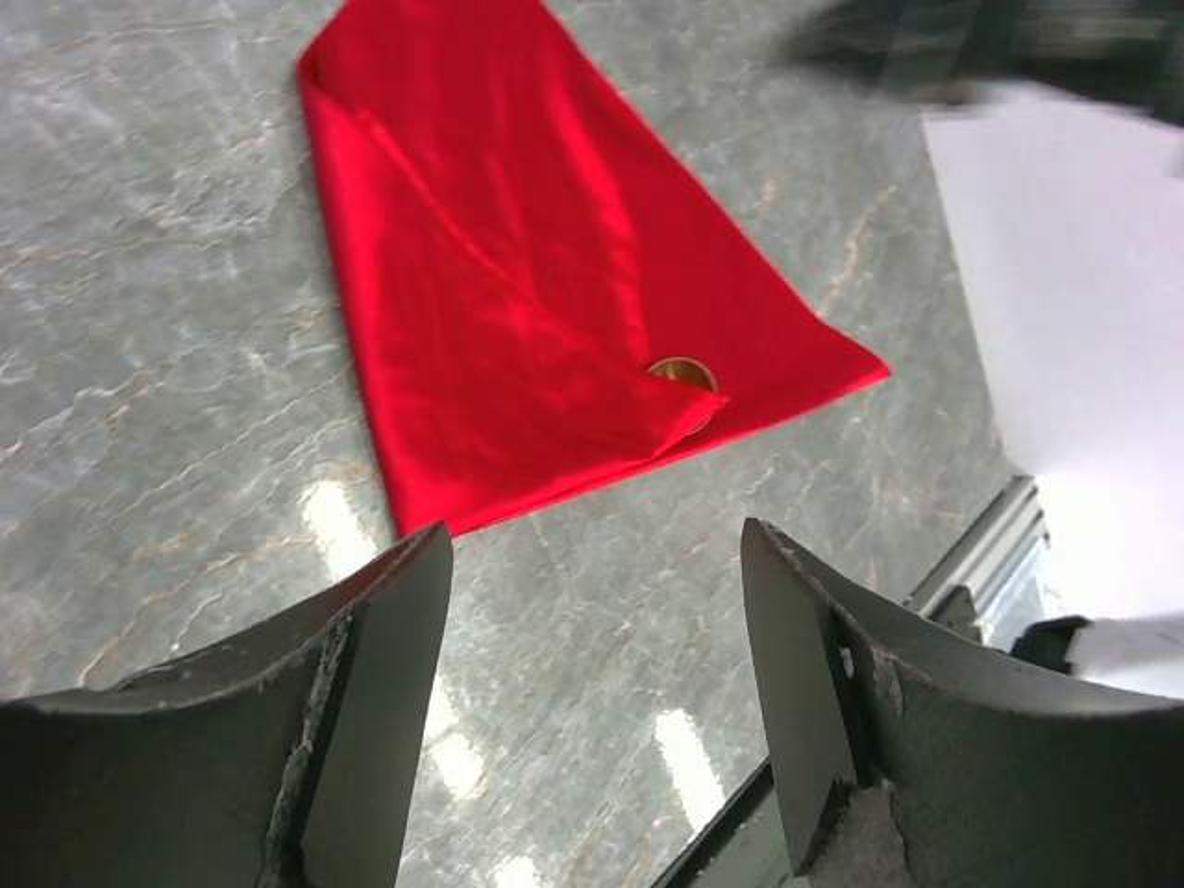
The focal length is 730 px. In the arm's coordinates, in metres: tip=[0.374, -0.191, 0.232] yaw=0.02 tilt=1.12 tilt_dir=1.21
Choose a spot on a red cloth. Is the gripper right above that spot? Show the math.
Red cloth: at (528, 250)
Where the gripper would land: (304, 534)
Error right in the image ≈ 0.112 m
Error up in the image ≈ 0.156 m
Image right, in the arm's axes = (cos(yaw), sin(yaw)) = (cos(0.02), sin(0.02)) = (1.000, 0.020)
Image up, in the arm's axes = (-sin(yaw), cos(yaw)) = (-0.020, 1.000)
Move = error right · image right + error up · image up = 0.112 · (1.000, 0.020) + 0.156 · (-0.020, 1.000) = (0.109, 0.158) m
Goal = tip + move = (0.374, -0.191) + (0.109, 0.158) = (0.483, -0.033) m
Length of the move = √(0.109² + 0.158²) = 0.192 m
Lined up (within 0.02 m)? 0.192 ≥ 0.02, so no
